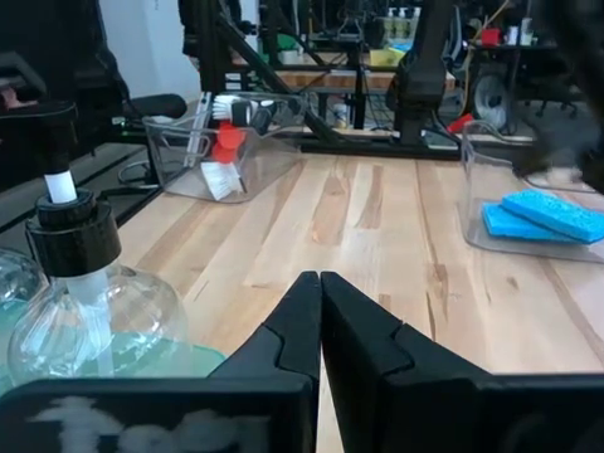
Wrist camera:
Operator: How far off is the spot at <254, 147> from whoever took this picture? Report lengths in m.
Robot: about 0.578 metres
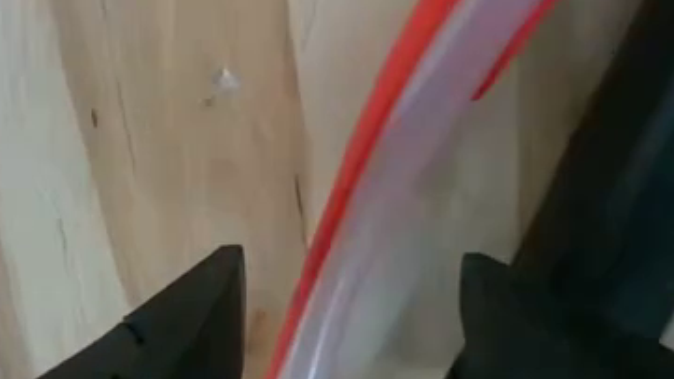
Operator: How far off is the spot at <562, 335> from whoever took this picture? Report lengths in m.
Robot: about 0.075 metres
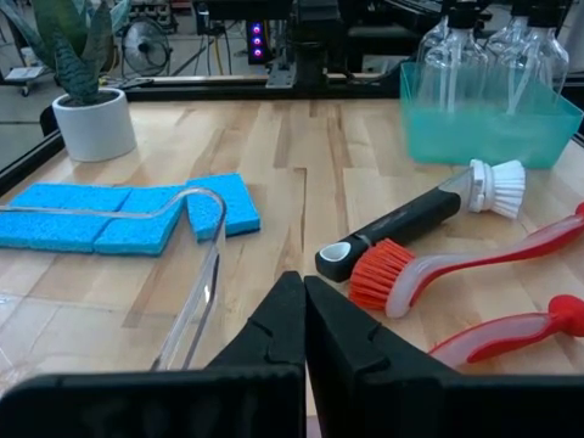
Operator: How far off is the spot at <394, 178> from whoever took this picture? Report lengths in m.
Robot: about 0.476 metres
